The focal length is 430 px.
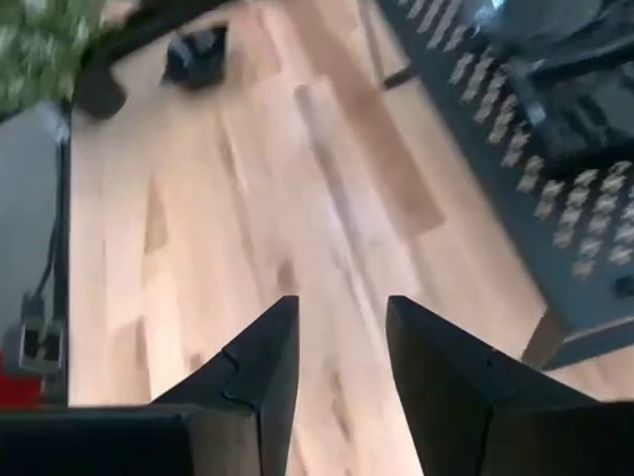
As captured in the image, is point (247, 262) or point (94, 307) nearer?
point (247, 262)

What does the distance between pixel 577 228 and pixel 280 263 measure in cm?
26.6

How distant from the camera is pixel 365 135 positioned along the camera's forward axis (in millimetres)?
442

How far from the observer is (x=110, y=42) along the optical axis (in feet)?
2.075

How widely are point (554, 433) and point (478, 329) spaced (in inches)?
12.12

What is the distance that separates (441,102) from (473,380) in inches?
8.27

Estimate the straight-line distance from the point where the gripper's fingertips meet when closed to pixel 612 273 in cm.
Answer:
13.7

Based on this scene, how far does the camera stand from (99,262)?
48.1cm

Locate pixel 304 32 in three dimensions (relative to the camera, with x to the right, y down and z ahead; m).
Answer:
(-0.016, -0.258, 0.536)

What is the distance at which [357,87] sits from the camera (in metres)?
0.472

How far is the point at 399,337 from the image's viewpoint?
3.71 inches

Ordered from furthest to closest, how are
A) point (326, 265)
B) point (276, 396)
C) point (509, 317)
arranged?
point (326, 265) → point (509, 317) → point (276, 396)

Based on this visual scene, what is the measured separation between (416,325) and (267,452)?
0.123 feet

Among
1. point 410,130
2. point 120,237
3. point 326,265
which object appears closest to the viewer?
point 326,265

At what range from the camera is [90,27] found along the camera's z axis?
469 mm

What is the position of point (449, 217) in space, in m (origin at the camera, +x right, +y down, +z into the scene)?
(0.116, -0.018, 0.378)

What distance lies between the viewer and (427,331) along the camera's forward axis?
8.3 centimetres

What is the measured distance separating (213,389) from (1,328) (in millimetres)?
2065

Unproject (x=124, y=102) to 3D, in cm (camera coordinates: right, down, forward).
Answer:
(-26.9, -18.9, 59.1)

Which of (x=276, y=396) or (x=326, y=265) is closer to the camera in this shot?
(x=276, y=396)

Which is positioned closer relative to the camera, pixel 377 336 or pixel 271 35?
pixel 377 336

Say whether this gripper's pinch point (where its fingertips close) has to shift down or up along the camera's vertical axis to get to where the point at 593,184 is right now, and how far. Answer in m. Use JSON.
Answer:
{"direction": "up", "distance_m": 0.043}

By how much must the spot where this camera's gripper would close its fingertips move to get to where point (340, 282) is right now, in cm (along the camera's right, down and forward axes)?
(1.2, 2.1, 27.4)

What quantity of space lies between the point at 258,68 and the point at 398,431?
1.438ft

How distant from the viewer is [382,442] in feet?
1.047

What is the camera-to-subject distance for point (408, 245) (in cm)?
37.8

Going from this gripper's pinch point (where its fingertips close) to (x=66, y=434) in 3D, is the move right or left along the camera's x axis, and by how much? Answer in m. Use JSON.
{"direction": "left", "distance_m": 0.029}
